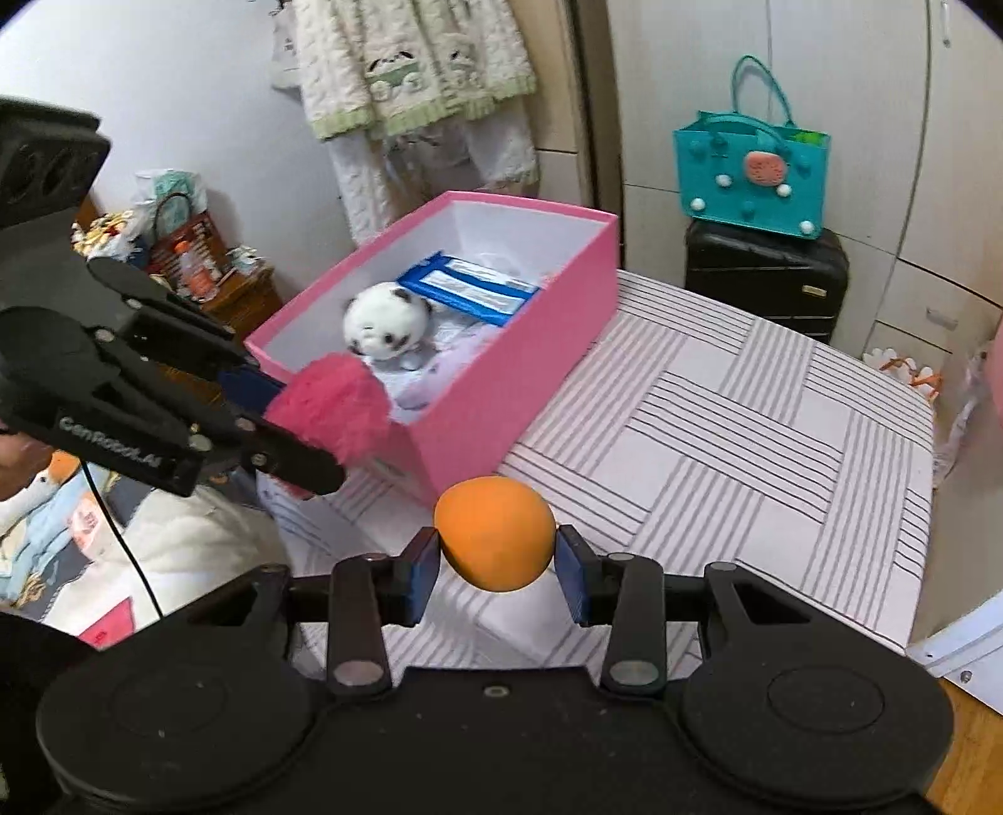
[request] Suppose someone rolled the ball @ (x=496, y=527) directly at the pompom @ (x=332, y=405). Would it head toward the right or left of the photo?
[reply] Left.
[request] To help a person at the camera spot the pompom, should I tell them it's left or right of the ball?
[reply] Left.
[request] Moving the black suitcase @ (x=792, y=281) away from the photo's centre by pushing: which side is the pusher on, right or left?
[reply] Left.
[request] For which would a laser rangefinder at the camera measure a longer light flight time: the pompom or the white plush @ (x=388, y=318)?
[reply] The white plush.
